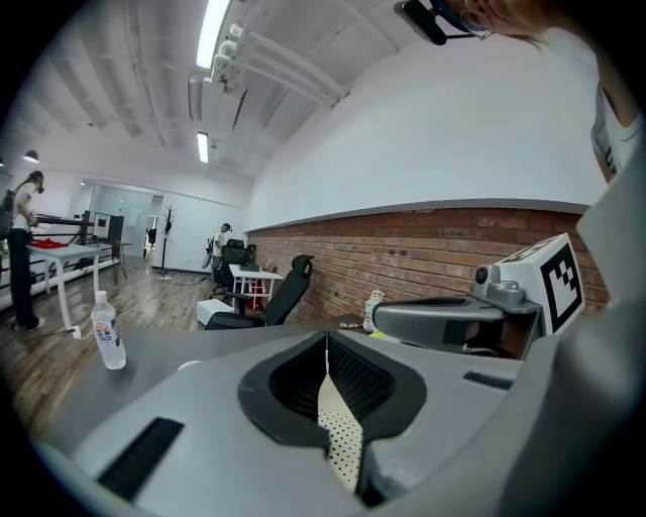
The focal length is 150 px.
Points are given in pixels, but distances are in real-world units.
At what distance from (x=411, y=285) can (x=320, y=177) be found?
114.8cm

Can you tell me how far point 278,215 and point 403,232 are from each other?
1662 mm

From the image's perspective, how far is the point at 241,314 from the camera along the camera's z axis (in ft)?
4.205

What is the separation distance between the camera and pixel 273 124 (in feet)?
6.837

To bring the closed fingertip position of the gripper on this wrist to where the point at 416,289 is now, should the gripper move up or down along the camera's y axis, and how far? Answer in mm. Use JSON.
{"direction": "down", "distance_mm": 115}

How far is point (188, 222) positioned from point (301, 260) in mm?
4320

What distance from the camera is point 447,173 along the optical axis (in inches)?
20.25

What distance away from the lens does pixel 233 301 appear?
2313 mm

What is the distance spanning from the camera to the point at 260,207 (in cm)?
291.7

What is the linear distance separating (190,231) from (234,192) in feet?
5.739

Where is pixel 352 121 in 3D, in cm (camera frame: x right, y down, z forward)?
(24.5, -115.3, 103.7)

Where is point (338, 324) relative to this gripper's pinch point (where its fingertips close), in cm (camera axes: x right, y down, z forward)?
(7.3, 32.4, 69.1)

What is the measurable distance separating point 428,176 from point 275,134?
295.8 centimetres

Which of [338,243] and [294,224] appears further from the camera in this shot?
[294,224]

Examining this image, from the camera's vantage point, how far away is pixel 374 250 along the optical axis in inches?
37.03

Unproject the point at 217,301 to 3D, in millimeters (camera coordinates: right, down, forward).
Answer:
(-1490, 628, 1840)

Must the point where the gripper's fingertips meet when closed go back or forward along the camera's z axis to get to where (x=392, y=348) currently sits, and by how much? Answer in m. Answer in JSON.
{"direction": "back", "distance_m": 0.038}

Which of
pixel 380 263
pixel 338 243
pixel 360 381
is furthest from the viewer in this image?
pixel 338 243

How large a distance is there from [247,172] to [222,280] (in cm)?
335.9

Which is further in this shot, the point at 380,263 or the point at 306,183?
the point at 306,183

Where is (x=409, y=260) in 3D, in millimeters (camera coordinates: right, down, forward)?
(459, 18, 758)

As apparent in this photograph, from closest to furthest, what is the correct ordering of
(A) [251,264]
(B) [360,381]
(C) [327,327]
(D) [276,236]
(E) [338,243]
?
(B) [360,381], (C) [327,327], (E) [338,243], (D) [276,236], (A) [251,264]

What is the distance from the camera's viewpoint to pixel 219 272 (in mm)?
2470

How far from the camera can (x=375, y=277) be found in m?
0.908

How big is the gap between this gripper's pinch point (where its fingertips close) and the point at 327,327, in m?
0.711

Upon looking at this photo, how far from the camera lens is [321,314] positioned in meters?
1.257

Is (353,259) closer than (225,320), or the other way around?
(225,320)
